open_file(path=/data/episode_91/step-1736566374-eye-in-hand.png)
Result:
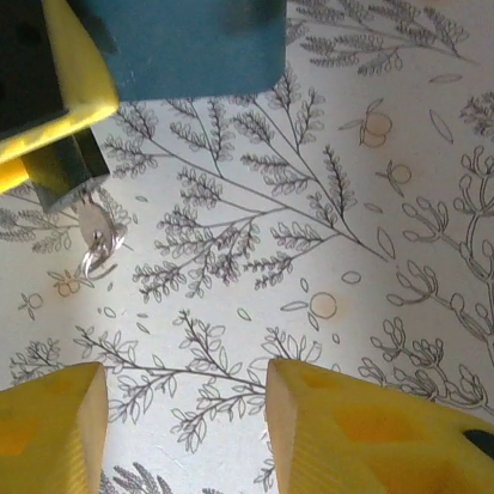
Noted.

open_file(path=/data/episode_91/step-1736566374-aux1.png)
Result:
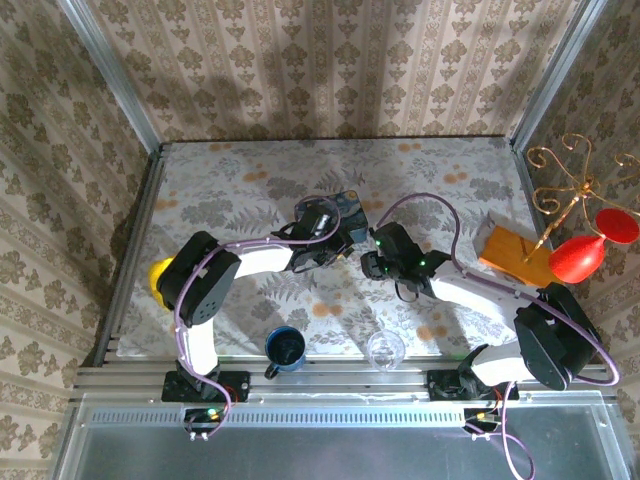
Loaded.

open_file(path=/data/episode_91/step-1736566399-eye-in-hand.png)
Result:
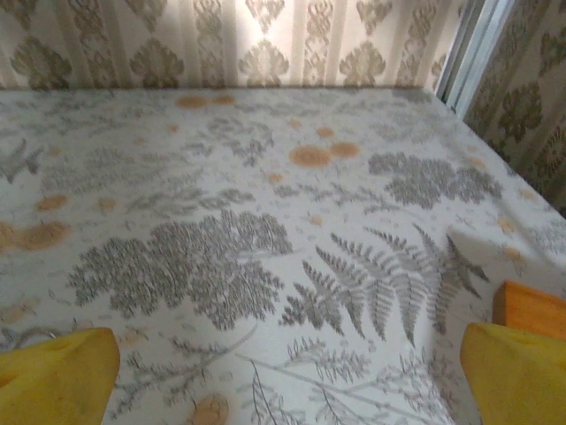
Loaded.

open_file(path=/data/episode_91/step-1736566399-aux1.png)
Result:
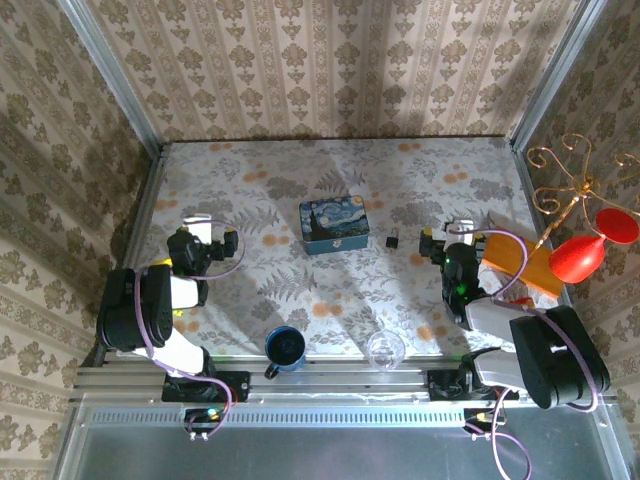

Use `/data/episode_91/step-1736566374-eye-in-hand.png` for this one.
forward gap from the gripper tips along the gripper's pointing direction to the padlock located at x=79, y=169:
5.4 centimetres
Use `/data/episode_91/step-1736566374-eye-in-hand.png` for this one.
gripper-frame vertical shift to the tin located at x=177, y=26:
up by 6.2 centimetres
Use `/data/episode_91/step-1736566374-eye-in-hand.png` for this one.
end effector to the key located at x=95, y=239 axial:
9.1 centimetres
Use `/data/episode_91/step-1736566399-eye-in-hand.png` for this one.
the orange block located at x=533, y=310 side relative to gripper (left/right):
right
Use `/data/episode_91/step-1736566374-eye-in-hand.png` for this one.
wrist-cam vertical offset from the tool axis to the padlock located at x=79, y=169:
up by 2.6 centimetres
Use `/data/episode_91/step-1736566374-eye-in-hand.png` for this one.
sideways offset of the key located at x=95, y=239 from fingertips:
left by 3.4 centimetres
